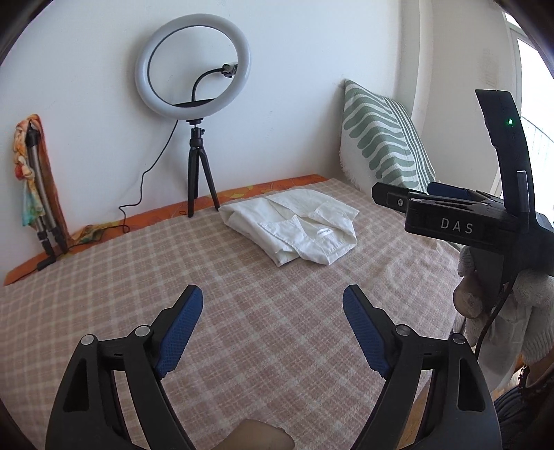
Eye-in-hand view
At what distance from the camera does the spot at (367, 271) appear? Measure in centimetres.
37.6 centimetres
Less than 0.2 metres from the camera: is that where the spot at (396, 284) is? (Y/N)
N
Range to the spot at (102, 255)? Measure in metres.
0.343 metres
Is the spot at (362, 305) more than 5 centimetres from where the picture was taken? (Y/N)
Y
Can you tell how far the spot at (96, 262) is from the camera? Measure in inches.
12.7 inches
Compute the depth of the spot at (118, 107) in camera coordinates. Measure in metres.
0.319 metres
